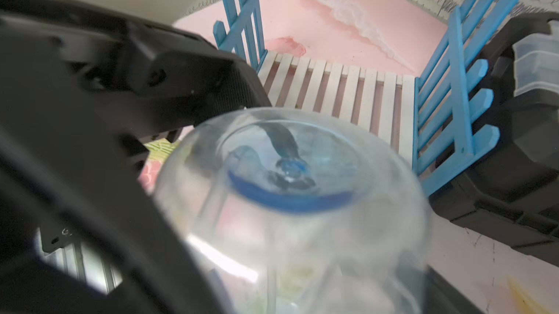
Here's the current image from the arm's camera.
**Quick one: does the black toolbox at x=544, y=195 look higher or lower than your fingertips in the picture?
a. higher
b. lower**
a

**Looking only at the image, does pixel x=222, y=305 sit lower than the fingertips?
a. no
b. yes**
b

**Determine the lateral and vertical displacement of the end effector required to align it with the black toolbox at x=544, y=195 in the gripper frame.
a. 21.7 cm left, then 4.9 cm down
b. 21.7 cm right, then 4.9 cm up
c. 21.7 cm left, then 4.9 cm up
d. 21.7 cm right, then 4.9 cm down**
d

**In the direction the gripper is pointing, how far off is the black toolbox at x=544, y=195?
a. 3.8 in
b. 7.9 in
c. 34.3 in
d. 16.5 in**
a

